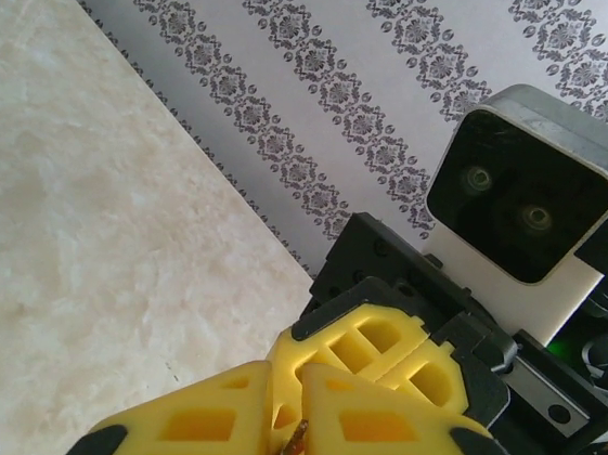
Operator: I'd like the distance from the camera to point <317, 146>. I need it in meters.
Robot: 0.684 meters
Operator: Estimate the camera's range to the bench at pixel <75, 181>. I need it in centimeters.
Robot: 43.4 centimeters
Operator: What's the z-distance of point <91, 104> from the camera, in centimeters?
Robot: 51.2 centimeters
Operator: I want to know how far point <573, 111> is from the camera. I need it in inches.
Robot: 4.5 inches
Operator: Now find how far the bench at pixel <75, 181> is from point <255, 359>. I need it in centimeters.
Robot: 28.5 centimeters
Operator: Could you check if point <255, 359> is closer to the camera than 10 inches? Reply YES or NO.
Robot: NO
